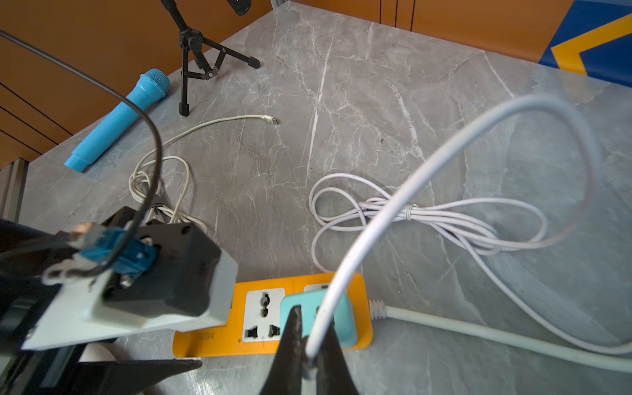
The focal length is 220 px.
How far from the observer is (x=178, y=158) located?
351mm

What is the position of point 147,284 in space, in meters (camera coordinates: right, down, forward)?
(-0.070, 0.037, 0.096)

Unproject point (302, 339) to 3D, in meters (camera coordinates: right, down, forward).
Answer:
(-0.002, 0.046, 0.075)

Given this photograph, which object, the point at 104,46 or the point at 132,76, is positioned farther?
the point at 132,76

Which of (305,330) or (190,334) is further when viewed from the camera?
(190,334)

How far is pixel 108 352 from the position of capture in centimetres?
20.9

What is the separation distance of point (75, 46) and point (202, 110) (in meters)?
0.317

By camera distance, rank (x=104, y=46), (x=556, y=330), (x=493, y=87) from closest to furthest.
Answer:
(x=556, y=330) → (x=493, y=87) → (x=104, y=46)

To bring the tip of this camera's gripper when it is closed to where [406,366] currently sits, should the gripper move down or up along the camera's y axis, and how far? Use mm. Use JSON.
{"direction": "down", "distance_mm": 68}

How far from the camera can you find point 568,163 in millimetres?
211

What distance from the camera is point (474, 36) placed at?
350 mm

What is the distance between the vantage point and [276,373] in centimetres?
6.2

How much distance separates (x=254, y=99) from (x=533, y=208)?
392 millimetres

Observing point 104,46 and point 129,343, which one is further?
point 104,46

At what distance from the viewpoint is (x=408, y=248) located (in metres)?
0.205

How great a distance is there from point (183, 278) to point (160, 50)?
2.134 feet

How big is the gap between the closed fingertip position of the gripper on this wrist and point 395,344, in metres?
0.116

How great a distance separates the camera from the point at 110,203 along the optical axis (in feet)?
1.106

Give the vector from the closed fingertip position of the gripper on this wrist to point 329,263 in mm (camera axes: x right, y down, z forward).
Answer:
(19, 13, 119)

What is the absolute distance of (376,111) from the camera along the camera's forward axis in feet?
1.012

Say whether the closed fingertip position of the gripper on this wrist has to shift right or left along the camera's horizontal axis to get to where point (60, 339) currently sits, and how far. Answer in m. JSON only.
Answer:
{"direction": "left", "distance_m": 0.121}

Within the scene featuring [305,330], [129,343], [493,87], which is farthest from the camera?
[493,87]

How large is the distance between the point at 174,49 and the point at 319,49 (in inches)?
15.22

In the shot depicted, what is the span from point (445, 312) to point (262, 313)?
0.471ft

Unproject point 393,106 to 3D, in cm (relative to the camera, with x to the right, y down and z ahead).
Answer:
(11.6, -11.1, 30.6)

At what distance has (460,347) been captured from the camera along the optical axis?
161 mm

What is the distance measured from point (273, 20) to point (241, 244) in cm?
55.6
